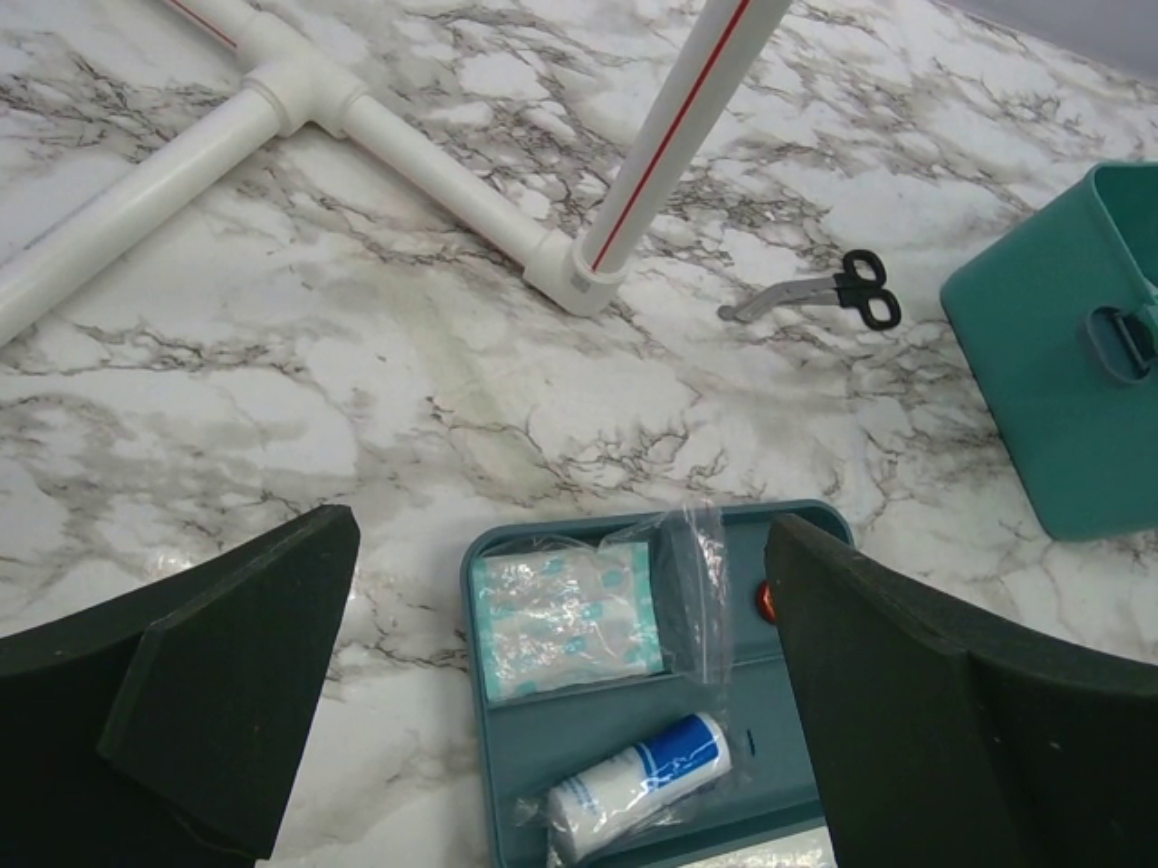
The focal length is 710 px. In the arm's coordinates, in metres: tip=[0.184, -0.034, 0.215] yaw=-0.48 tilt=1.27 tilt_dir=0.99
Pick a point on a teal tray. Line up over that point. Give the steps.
Teal tray: pixel (536, 740)
Where the gripper would land: (435, 638)
Offset right in the image ≈ 0.049 m
Offset up in the image ≈ -0.044 m
Image right, in the arm's axes = (cos(yaw), sin(yaw)) = (cos(-0.48), sin(-0.48)) = (0.887, -0.462)
Image up, in the arm's axes = (-sin(yaw), cos(yaw)) = (0.462, 0.887)
Move = offset right × image right + offset up × image up = 0.049 × (0.887, -0.462) + (-0.044) × (0.462, 0.887) = (0.023, -0.062) m
Target = tip + move = (0.184, -0.034) + (0.023, -0.062) = (0.207, -0.096) m
Distance to move = √(0.023² + (-0.062)²) = 0.066 m
Lined up to begin with (within 0.02 m)? 0.066 ≥ 0.02, so no
